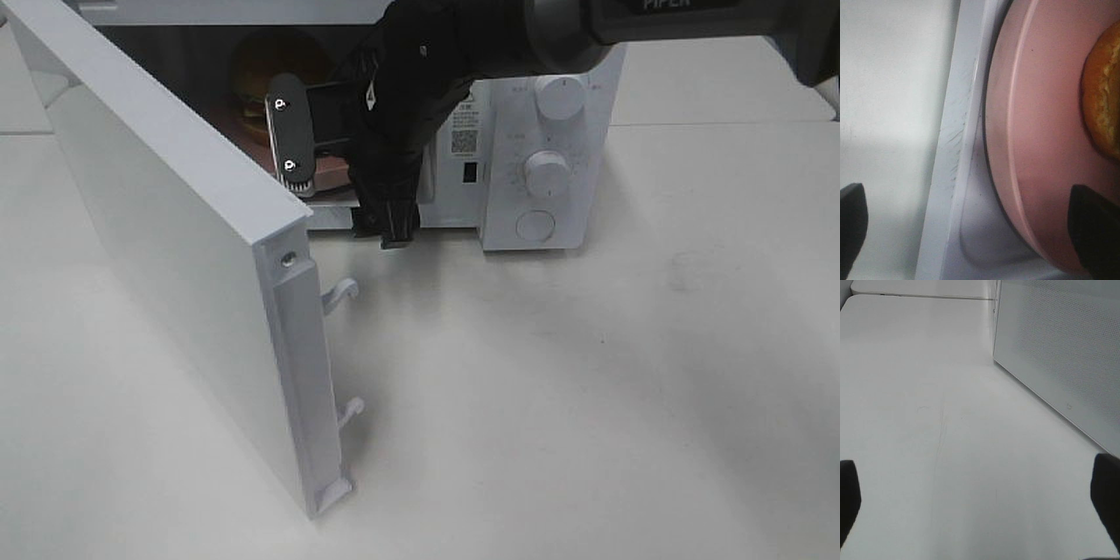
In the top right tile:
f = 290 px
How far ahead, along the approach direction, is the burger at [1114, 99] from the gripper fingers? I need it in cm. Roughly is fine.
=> 7 centimeters
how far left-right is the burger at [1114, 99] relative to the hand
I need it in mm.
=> right by 92 millimeters
